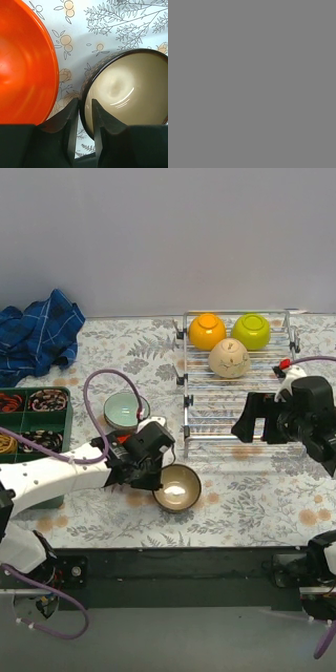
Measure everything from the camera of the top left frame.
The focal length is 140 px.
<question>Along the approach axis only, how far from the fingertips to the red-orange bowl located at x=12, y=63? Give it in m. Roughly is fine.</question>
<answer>0.04</answer>
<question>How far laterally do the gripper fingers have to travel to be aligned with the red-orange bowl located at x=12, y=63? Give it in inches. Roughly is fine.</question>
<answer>left by 3</answer>
